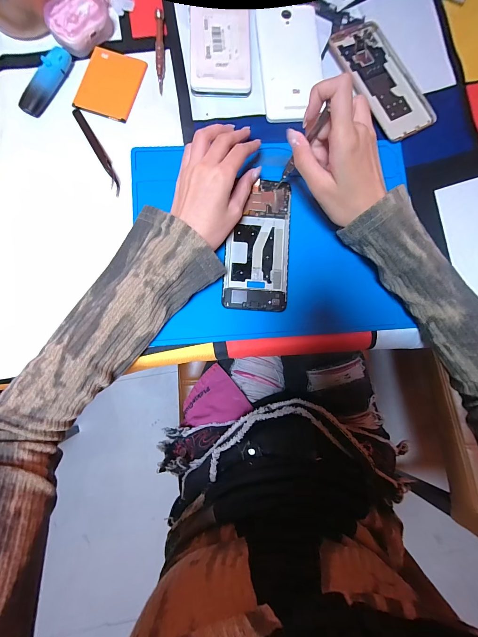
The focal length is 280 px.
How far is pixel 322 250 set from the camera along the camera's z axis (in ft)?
1.031

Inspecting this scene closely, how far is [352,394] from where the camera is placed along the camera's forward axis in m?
0.451

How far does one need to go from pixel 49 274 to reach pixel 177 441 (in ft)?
1.169

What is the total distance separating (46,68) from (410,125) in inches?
16.99

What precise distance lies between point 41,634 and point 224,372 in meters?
1.103

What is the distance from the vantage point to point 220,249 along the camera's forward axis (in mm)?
310

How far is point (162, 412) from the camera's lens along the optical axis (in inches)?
40.73

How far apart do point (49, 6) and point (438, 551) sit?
1679mm

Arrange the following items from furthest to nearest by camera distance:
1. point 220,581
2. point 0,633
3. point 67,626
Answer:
point 67,626 → point 220,581 → point 0,633

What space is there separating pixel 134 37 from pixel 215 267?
0.316m

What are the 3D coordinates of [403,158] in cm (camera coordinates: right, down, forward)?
(19.9, -19.4, 33.6)

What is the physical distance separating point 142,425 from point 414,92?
1126 millimetres

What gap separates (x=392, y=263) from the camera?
27.4cm

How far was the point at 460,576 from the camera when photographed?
95.4cm

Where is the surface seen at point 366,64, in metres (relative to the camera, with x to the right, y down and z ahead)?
(0.159, -0.316, 0.346)

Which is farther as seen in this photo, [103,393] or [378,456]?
[103,393]

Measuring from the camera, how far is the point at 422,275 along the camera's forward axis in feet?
0.878

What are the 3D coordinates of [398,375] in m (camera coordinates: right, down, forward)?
(0.622, 0.223, 1.083)

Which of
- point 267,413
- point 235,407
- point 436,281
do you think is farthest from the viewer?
point 235,407

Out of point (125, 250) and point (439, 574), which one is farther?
point (439, 574)

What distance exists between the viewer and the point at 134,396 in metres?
1.046

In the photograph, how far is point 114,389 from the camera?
1.046 m
